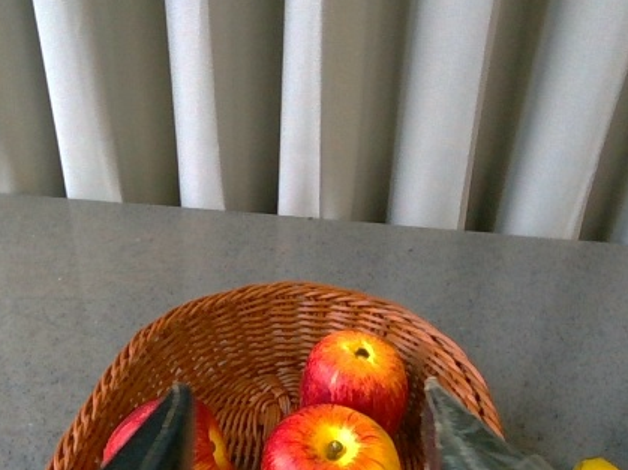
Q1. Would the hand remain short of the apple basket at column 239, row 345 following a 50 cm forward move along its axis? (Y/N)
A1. N

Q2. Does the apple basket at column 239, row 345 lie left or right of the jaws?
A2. Left, judging by the image.

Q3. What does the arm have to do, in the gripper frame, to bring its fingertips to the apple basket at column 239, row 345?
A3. Shift 1.6 cm left, 20.3 cm down and 29.2 cm forward.

